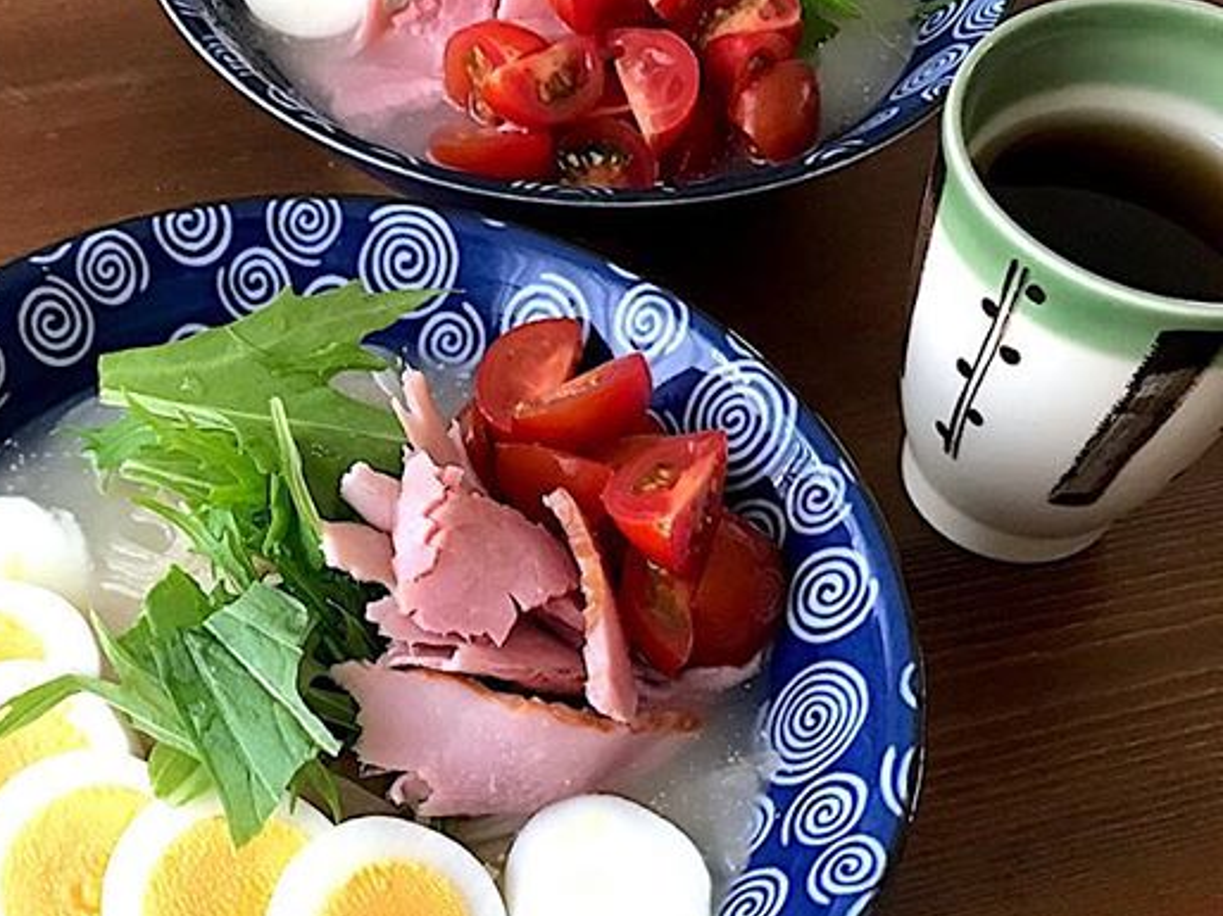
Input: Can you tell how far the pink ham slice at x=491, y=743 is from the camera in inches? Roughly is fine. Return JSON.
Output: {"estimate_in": 20}
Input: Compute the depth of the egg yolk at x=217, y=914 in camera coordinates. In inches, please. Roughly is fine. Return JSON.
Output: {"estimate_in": 19}
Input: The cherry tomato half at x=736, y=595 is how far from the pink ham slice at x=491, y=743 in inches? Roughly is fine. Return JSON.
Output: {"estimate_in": 2}
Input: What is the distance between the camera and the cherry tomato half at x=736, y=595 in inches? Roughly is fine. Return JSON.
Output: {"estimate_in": 20}
